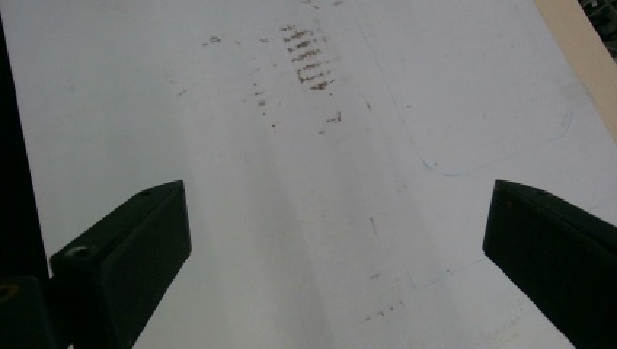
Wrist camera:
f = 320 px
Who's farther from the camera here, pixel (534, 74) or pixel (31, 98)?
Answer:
pixel (534, 74)
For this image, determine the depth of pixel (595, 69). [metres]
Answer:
0.344
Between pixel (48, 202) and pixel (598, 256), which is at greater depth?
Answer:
pixel (48, 202)
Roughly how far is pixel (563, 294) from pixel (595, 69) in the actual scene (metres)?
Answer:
0.400
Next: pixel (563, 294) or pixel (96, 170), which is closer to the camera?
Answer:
pixel (563, 294)
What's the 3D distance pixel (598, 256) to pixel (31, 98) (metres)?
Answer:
0.345
